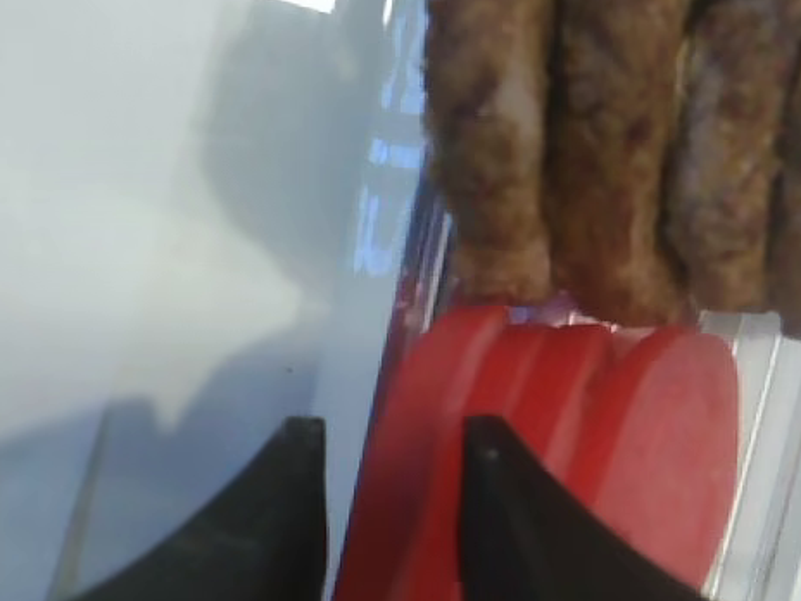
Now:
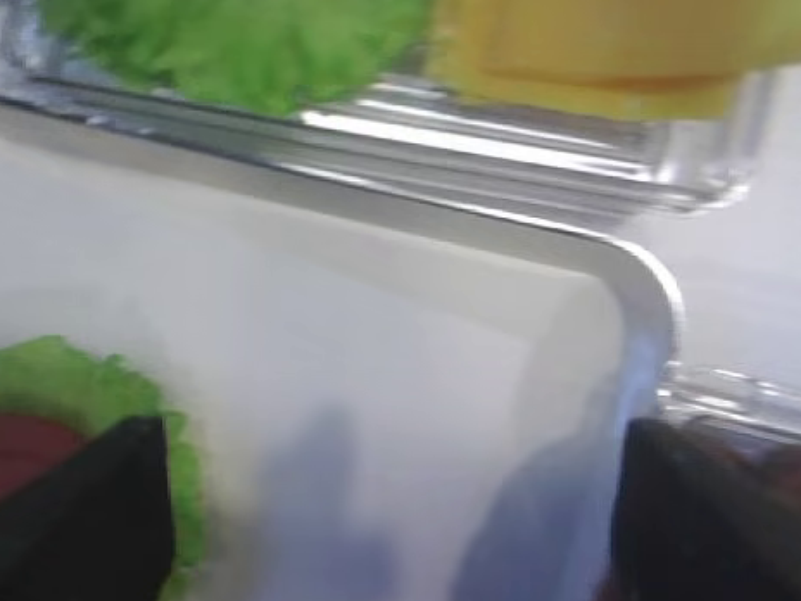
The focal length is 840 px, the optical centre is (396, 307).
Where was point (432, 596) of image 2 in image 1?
[159, 142]
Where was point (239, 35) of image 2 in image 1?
out of view
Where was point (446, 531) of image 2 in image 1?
[175, 33]
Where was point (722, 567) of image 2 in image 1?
on the gripper
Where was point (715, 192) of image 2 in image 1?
out of view
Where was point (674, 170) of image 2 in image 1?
out of view
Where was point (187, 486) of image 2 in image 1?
out of view
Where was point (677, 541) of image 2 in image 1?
on the gripper
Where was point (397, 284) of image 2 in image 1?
out of view
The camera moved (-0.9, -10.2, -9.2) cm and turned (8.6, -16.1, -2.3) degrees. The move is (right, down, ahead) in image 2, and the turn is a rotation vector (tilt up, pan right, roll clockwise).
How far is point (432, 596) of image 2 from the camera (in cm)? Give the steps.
In image 1: (159, 142)
Lens distortion: small
With the camera's turn undone = (159, 142) rotated by (-8.6, 16.1, 2.3) degrees = (407, 270)
Parallax in y = 270 - 596 = -326 px
Pixels from centre = 270 - 307 = -37 px
Depth = (focal length * move down - pixels from centre * move ahead) / parallax = (840 * (-10.2) - (-37) * (-9.2)) / (-326) = (-8568 - 340.4) / (-326) = -8908.4 / (-326) = 27.3 cm
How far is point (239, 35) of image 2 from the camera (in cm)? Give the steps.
In image 1: out of view, so can't triangulate
Depth by eye ~ 23.9 cm
